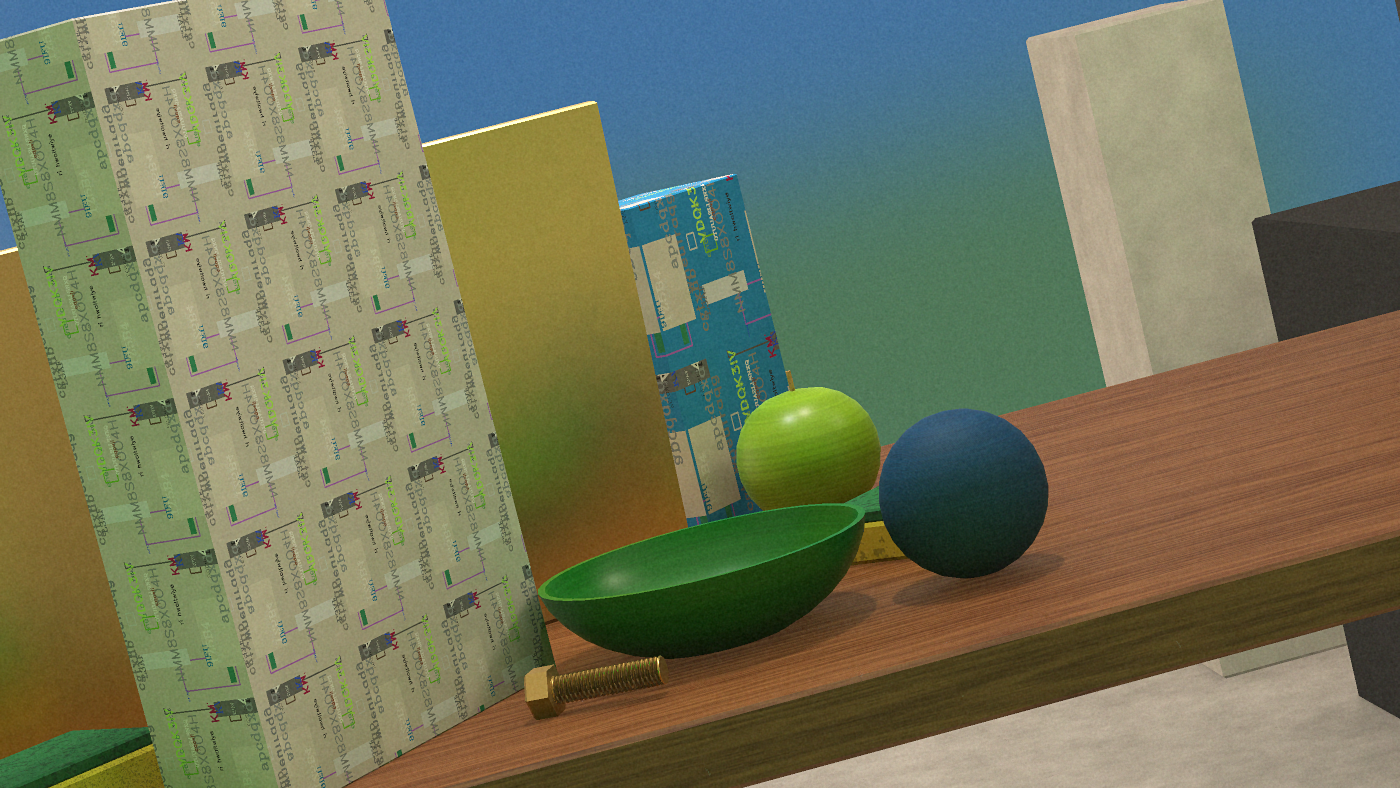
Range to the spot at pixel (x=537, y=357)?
Maybe 1.42 m.
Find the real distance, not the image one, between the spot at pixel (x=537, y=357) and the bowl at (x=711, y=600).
My estimate is 0.22 m.
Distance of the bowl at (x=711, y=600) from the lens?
Depth: 1.23 m.
